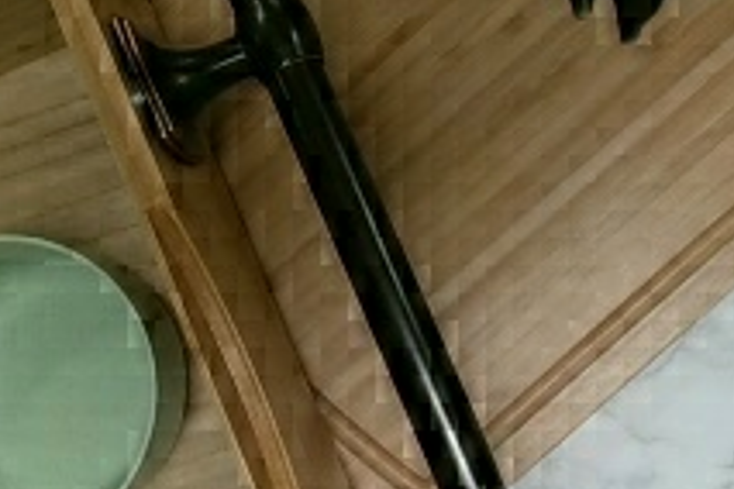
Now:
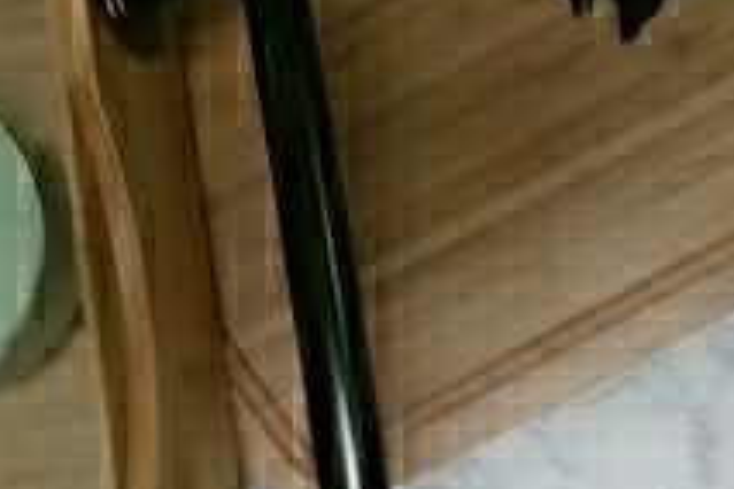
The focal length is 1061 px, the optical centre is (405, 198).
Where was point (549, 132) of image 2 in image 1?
[559, 145]
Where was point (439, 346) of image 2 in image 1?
[507, 357]
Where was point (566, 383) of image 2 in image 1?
[627, 364]
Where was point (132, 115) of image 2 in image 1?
[203, 223]
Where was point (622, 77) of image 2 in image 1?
[611, 80]
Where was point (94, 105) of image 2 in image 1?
[175, 225]
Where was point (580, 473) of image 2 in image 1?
[656, 439]
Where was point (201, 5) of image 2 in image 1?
[227, 103]
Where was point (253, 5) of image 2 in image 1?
[281, 97]
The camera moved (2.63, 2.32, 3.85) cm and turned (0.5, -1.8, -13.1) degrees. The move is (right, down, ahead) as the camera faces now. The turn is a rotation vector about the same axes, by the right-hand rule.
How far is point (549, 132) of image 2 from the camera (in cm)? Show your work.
Same point in image 1: (559, 145)
Lens distortion: small
Without the rotation = (559, 145) rotated by (-0.5, 1.8, 13.1) degrees = (600, 194)
Parallax in y = 194 - 132 = 62 px
Pixels from centre = 194 - 198 = -4 px
Depth = (focal length × move down - pixels from centre × move ahead) / parallax = (1061 × 2.32 - (-4) × 3.85) / 62 = (2461.52 - (-15.4)) / 62 = 2476.92 / 62 = 40.0 cm
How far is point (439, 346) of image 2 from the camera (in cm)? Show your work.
Same point in image 1: (507, 357)
Lens distortion: small
Without the rotation = (507, 357) rotated by (-0.5, 1.8, 13.1) degrees = (501, 390)
Parallax in x = 501 - 439 = 62 px
Pixels from centre = 501 - 405 = 96 px
Depth = (focal length × move right - pixels from centre × move ahead) / parallax = (1061 × 2.63 - 96 × 3.85) / 62 = (2790.43 - 369.6) / 62 = 2420.83 / 62 = 39.0 cm
